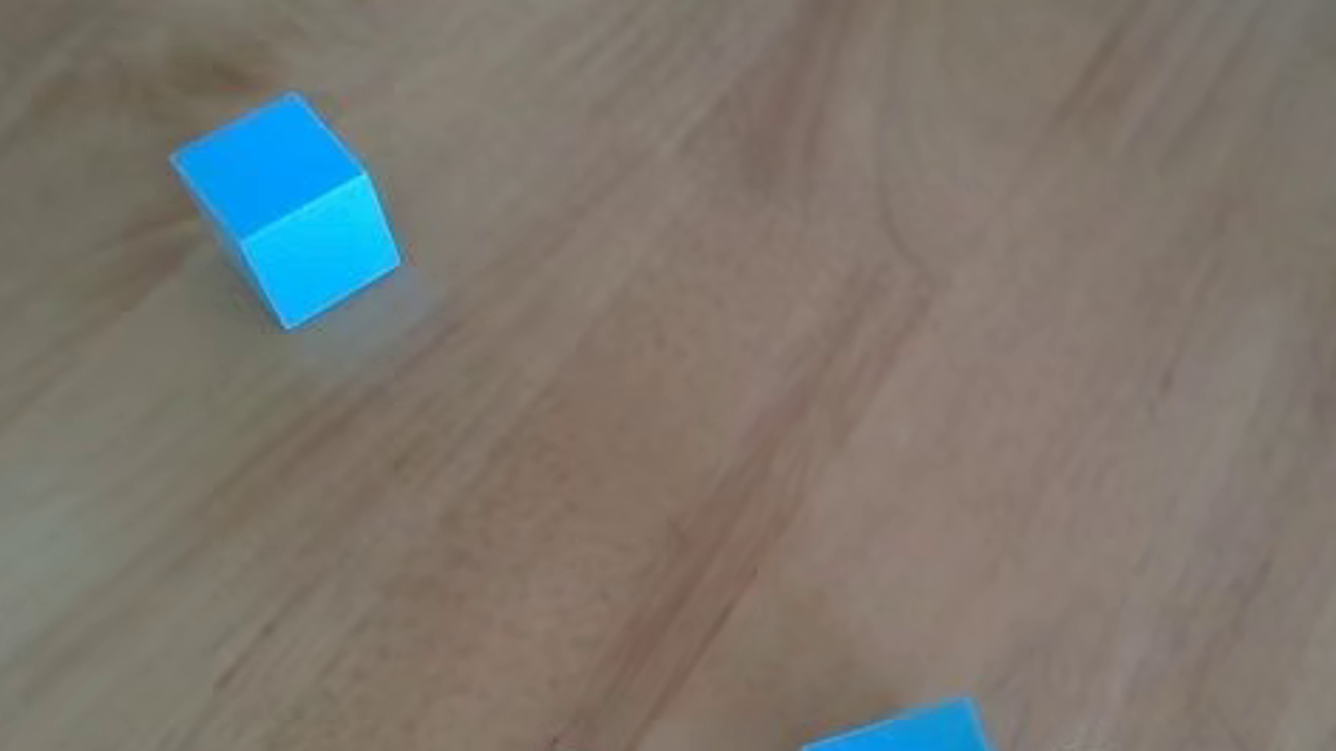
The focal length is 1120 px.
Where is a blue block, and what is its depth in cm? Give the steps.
Position in the image: (287, 196)
Endpoints: (227, 248), (358, 162)
Apparent size = √((358 − 227)² + (248 − 162)²) = 157 px
Actual size ≈ 3.2 cm
Depth = focal length × actual size / apparent size = 1120 × 3.2 / 157 = 22.8 cm
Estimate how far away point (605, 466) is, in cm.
23.8
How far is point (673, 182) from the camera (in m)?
0.274
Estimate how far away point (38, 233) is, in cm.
25.7
